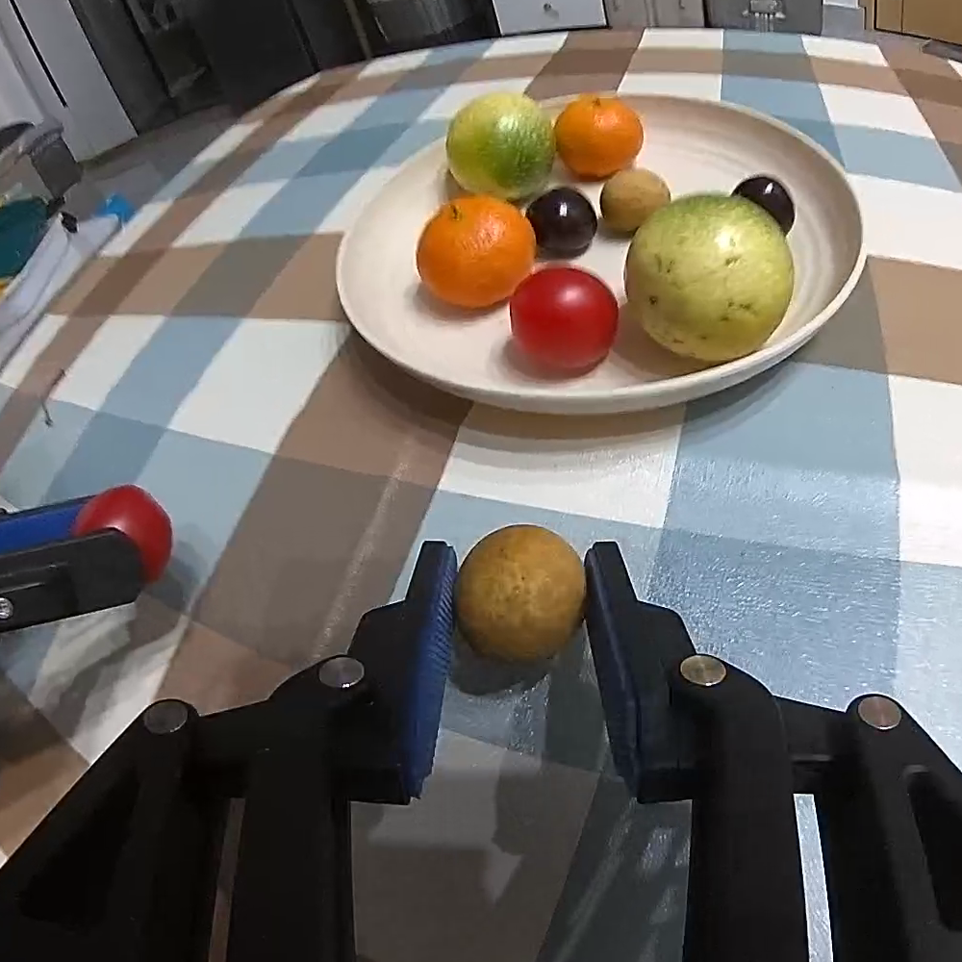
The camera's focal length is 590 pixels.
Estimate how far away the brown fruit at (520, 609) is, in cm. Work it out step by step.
Physical span ≈ 2.9 cm
Edge pixels: (520, 524), (520, 663)
Apparent span = 663 − 524 = 139 px
Depth = focal length × physical span ÷ apparent span = 590 × 2.9 ÷ 139 = 12.3 cm
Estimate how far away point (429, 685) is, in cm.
8.5
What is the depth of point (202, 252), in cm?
32.3
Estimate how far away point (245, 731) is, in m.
0.069
